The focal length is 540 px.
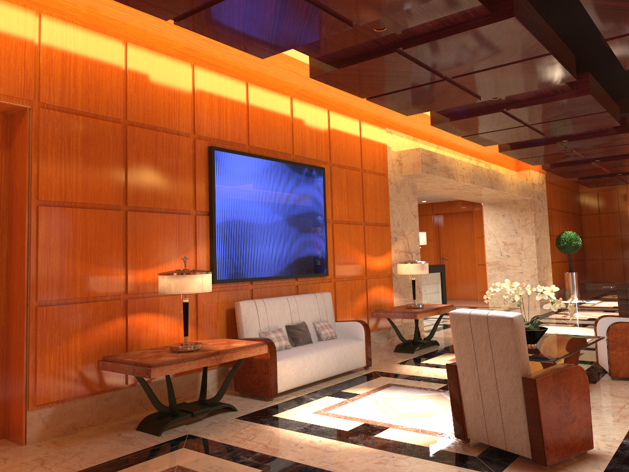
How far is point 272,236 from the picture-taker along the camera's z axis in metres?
6.41

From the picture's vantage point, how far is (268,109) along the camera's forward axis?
6608mm

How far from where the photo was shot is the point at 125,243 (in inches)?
195

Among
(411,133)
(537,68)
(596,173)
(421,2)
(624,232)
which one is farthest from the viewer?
(624,232)

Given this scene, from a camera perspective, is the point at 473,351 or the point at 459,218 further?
the point at 459,218

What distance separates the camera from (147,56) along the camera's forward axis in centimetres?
528

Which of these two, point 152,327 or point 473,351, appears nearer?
point 473,351

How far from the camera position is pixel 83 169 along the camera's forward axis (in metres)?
4.67

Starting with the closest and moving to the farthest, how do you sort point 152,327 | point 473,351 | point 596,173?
point 473,351 → point 152,327 → point 596,173

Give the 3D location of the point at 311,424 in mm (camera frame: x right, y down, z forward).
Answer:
(-28, 1721, 4460)

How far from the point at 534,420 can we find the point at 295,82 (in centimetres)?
508

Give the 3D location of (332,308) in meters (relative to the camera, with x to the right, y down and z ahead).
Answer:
(0.22, 1.19, 6.82)

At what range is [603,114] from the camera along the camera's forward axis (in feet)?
25.4

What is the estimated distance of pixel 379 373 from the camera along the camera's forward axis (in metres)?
6.34

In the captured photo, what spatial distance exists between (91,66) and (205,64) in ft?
4.56

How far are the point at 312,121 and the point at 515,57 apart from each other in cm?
279

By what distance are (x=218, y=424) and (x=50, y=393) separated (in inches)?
53.3

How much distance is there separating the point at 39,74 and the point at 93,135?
25.2 inches

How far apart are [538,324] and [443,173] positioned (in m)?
5.07

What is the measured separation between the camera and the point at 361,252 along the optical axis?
7.98m

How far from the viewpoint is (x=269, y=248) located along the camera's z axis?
6.35 metres

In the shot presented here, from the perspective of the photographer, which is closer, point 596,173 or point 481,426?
point 481,426

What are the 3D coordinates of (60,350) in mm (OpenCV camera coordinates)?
(-2048, 1094, 4389)
